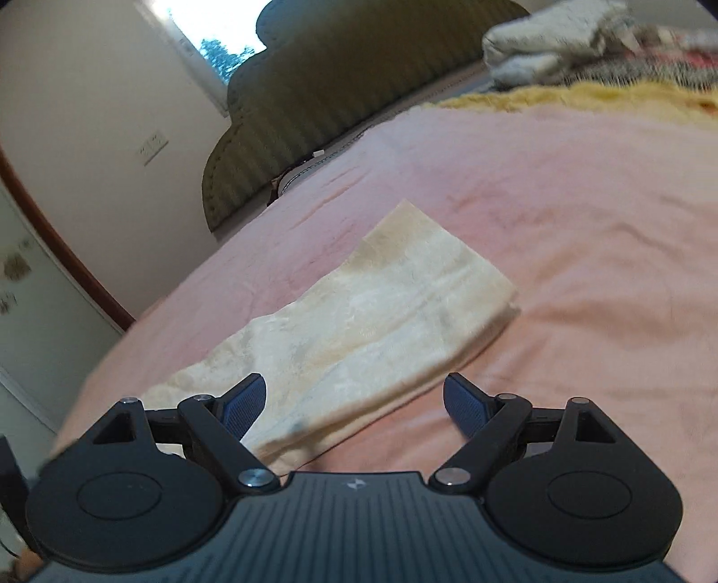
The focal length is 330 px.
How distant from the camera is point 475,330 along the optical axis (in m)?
0.178

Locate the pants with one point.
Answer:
(368, 314)

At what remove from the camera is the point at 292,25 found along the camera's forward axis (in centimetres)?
108.8

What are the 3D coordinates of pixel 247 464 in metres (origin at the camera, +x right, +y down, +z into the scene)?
(-0.022, 0.034, 0.061)

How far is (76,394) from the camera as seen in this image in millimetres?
1031

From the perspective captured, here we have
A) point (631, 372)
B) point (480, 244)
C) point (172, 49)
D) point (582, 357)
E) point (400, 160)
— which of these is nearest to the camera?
point (631, 372)

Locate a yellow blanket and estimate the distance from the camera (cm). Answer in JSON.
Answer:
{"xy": [583, 101], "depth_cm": 33.9}

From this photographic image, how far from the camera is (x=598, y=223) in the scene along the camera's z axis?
0.181m

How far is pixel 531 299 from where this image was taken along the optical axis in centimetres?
18.0

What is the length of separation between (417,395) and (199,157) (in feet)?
5.125

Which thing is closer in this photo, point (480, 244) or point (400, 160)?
point (480, 244)

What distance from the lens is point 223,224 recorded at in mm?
1507

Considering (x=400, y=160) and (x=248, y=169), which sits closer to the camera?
(x=400, y=160)

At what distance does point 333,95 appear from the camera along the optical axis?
51.04 inches

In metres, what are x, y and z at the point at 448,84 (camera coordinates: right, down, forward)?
(0.416, -0.985, 1.249)

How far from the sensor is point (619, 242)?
15.9cm

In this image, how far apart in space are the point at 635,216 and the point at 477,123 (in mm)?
388

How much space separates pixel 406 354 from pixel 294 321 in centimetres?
13.9

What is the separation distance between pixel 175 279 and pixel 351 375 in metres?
1.680
